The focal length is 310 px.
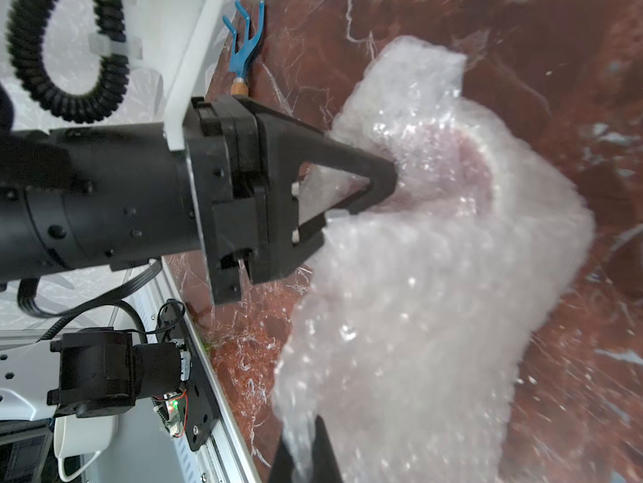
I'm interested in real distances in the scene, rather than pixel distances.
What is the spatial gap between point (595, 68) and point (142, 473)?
0.666 metres

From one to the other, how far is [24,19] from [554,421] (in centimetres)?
27.7

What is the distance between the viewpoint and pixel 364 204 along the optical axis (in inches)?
6.30

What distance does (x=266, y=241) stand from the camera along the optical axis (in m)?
0.129

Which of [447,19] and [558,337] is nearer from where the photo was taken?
[558,337]

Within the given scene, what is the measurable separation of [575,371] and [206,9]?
0.223 m

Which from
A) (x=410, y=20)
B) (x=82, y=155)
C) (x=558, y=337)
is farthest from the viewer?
(x=410, y=20)

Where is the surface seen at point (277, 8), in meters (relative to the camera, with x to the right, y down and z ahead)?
(-0.056, -0.269, 0.388)

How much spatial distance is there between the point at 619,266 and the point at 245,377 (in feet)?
1.029

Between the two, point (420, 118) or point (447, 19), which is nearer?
point (420, 118)

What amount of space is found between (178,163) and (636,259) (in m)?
0.212

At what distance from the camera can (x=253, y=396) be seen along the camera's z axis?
31.8 centimetres

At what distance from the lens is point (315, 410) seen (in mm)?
91

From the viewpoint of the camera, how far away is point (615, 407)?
15.2 centimetres

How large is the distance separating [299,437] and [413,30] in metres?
0.280

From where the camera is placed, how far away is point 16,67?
102 millimetres

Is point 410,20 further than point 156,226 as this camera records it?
Yes

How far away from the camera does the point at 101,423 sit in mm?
519

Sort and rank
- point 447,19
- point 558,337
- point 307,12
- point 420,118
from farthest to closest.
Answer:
point 307,12, point 447,19, point 558,337, point 420,118

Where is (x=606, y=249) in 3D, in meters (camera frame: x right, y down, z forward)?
(0.141, 0.004, 0.163)

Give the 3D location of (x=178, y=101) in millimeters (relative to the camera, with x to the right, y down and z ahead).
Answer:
(-52, -47, 109)

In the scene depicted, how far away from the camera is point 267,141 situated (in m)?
0.114

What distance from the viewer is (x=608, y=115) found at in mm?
171
